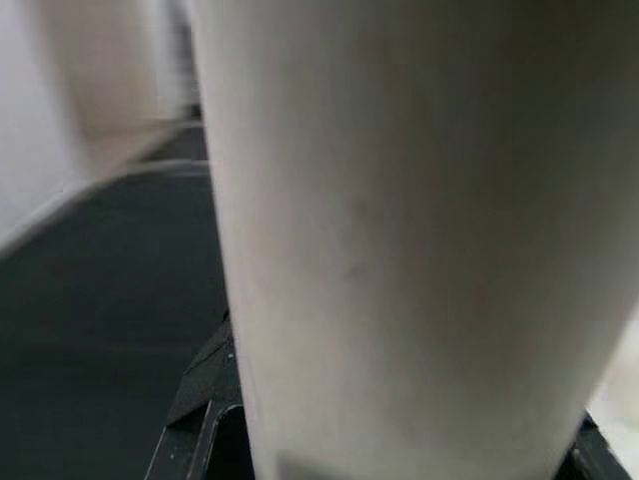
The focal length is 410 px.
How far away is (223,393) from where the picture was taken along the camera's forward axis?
0.06 m

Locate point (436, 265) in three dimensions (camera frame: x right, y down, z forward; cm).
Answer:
(1.4, 0.3, 4.7)

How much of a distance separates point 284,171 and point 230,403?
0.121ft

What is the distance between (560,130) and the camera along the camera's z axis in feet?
0.14

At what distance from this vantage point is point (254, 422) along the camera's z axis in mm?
62

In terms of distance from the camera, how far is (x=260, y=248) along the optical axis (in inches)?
2.10

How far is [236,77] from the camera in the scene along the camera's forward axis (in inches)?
1.78

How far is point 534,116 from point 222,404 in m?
0.06

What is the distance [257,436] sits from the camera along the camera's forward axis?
0.06 metres

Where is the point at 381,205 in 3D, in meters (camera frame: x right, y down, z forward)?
(0.007, -0.004, 0.045)

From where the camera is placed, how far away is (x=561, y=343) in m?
0.05

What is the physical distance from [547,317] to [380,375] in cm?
2.2

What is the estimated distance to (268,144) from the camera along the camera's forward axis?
4.6 cm

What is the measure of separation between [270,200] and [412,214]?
0.02m

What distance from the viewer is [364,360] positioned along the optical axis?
0.179 feet

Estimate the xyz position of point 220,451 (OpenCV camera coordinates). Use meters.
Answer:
(-0.014, 0.030, 0.059)

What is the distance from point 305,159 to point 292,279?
0.02 m
